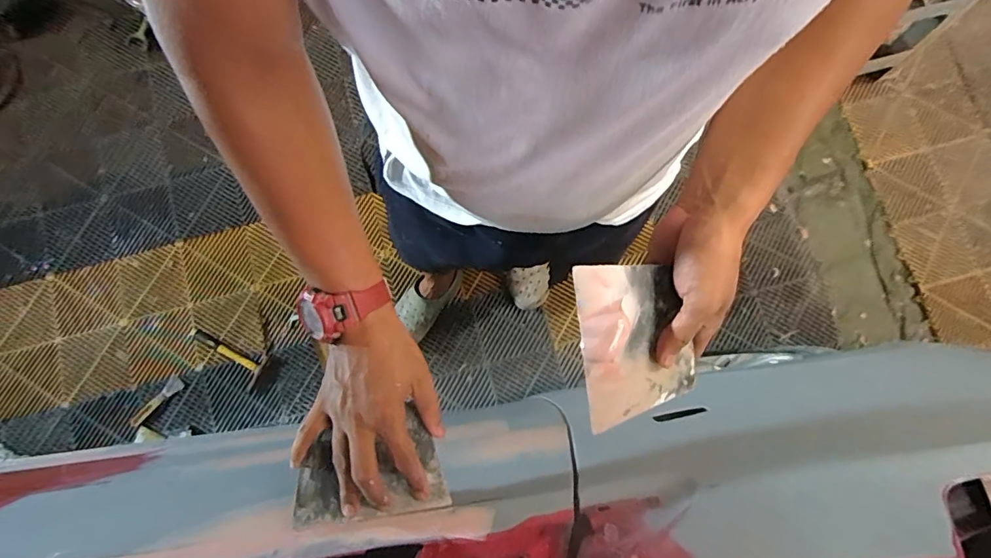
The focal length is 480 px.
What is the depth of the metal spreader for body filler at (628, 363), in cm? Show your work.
Edges: (582, 265), (602, 432)
Physical span across the view ≈ 14.2 cm
Span in pixels = √((602 − 582)² + (432 − 265)²) = 168 px
Depth = focal length × physical span / span in pixels = 480 × 14.2 / 168 = 40.6 cm
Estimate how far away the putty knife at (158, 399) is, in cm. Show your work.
Edges: (129, 423), (181, 379)
Physical span across the view ≈ 19.7 cm
Span in pixels = √((181 − 129)² + (423 − 379)²) = 68 px
Depth = focal length × physical span / span in pixels = 480 × 19.7 / 68 = 139.1 cm
